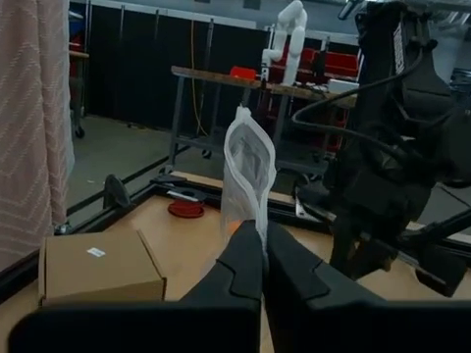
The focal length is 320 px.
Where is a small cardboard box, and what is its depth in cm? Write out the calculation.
Location: (98, 266)
Opposite edges: (39, 268), (157, 264)
Size in pixels = √((157 − 39)² + (268 − 264)²) = 118 px
Actual size ≈ 10.4 cm
Distance = focal length × actual size ÷ size in pixels = 320 × 10.4 ÷ 118 = 28.2 cm
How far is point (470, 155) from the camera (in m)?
0.272
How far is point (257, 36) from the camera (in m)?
4.079
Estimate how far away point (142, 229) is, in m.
0.487
